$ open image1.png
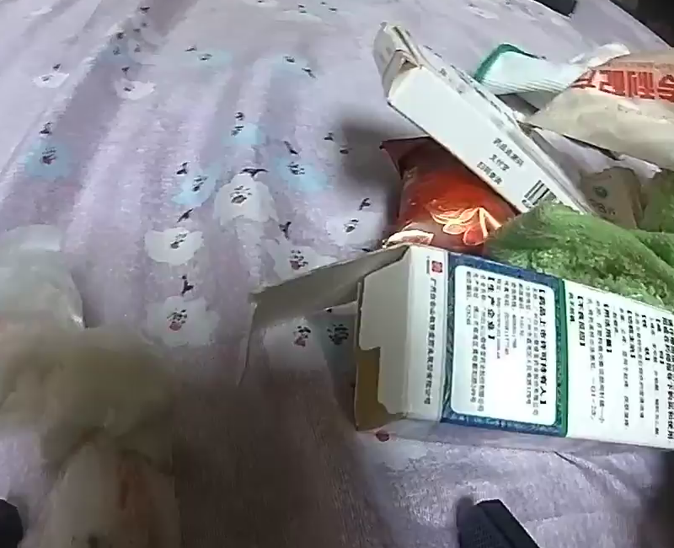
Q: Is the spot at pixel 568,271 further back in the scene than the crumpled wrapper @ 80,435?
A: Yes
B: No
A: A
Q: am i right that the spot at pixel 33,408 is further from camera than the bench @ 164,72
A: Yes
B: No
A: B
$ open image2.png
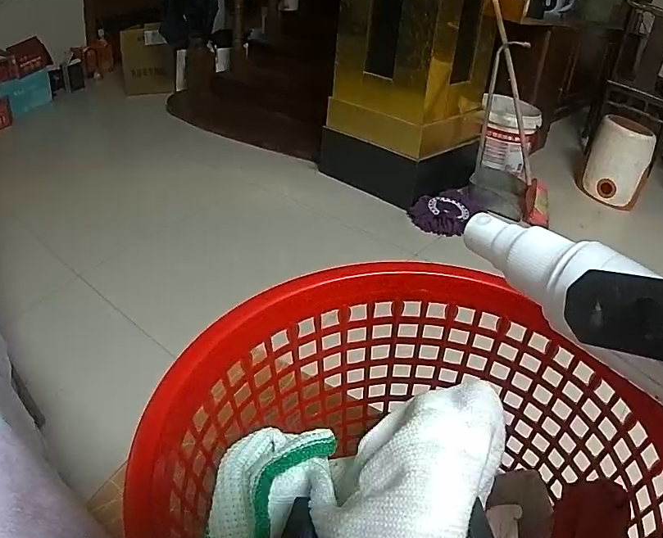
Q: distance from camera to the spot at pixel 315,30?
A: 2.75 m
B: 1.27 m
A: A
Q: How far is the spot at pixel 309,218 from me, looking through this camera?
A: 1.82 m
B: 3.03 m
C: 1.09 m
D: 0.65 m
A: A
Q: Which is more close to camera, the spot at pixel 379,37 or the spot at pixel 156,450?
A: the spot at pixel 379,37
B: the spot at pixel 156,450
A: B
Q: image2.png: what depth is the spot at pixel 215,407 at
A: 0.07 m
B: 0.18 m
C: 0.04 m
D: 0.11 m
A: B
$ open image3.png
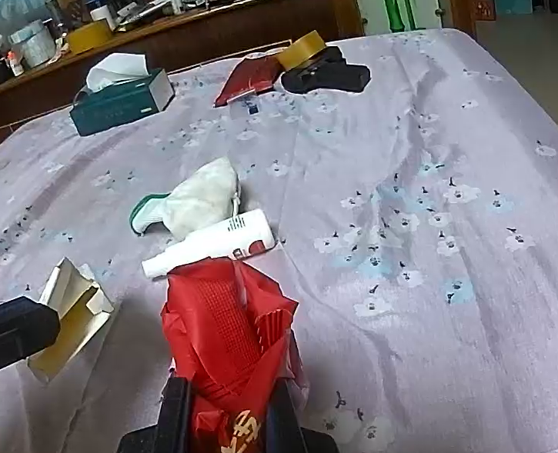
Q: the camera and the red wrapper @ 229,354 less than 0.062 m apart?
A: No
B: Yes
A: A
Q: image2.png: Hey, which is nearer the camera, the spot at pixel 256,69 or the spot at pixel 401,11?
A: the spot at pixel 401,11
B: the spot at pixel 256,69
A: A
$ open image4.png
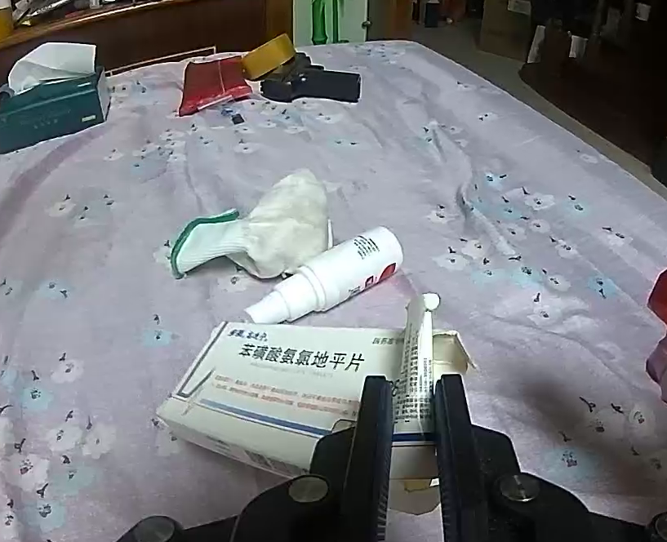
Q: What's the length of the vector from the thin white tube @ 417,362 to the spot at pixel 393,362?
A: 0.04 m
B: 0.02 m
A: B
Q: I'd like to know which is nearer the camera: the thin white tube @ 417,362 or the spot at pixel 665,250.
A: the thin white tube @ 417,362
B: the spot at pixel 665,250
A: A
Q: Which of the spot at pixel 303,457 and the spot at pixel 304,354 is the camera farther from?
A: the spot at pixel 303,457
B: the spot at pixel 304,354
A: B
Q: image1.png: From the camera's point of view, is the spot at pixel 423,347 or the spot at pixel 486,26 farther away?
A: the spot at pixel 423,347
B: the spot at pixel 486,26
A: B
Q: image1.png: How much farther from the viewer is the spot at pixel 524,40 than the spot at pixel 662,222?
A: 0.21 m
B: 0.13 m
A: A
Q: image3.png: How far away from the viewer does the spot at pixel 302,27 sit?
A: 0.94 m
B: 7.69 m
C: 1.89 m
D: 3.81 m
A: A
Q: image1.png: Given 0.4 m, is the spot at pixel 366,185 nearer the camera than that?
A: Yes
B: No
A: A
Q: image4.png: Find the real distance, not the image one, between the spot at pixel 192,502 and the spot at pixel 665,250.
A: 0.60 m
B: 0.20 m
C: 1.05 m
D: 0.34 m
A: D
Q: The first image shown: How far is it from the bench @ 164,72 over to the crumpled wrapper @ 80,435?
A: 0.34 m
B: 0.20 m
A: B
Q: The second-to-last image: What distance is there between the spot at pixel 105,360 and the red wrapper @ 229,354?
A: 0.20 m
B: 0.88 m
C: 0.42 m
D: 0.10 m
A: A
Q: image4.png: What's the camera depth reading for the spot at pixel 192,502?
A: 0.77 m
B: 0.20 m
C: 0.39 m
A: B
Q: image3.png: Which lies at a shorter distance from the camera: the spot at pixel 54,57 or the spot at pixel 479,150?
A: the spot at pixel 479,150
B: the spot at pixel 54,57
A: A
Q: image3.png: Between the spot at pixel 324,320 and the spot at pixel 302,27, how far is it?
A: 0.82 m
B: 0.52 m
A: A
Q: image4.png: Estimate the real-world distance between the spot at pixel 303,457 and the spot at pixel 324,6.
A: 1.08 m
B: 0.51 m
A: A
